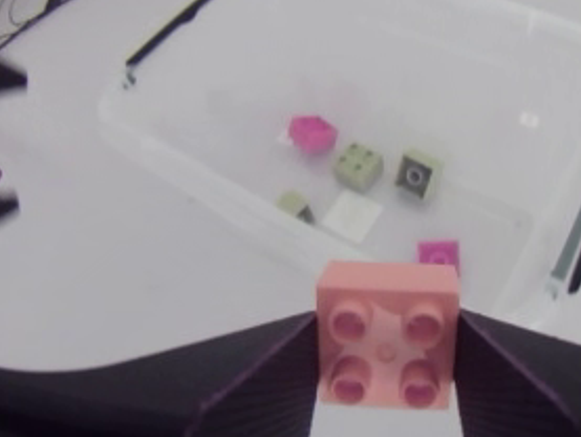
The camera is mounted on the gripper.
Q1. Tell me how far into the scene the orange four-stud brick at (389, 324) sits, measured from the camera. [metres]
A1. 0.096 metres

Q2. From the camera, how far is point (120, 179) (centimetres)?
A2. 49.6 centimetres

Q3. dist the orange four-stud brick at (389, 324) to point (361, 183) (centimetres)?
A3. 30.6 centimetres

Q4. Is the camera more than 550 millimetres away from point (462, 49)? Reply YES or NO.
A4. NO

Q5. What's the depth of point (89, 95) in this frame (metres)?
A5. 0.596 metres

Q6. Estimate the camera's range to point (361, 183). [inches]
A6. 15.6 inches

